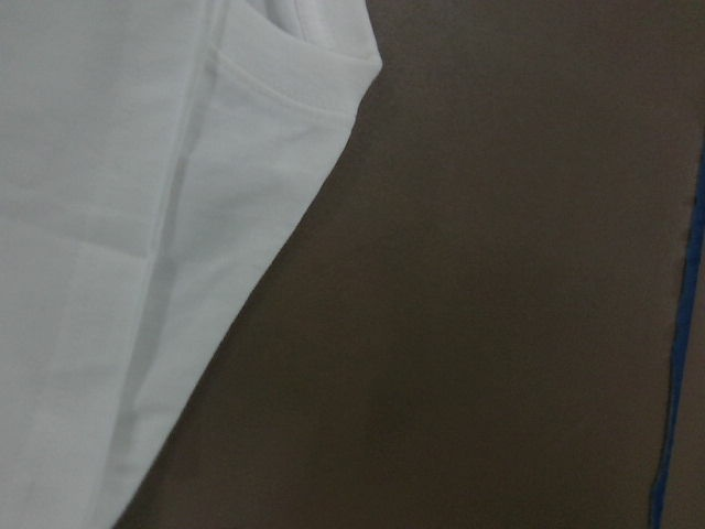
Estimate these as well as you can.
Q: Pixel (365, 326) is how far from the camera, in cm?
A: Around 19.7 centimetres.
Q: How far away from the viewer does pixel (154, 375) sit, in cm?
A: Pixel (154, 375) sits about 17.0 centimetres away.
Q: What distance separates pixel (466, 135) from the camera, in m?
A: Approximately 0.214 metres.
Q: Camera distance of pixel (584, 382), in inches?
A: The depth is 9.1 inches.
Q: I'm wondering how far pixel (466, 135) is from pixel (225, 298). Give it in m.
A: It comes to 0.119 metres.
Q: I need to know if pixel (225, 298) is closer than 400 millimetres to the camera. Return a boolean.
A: true
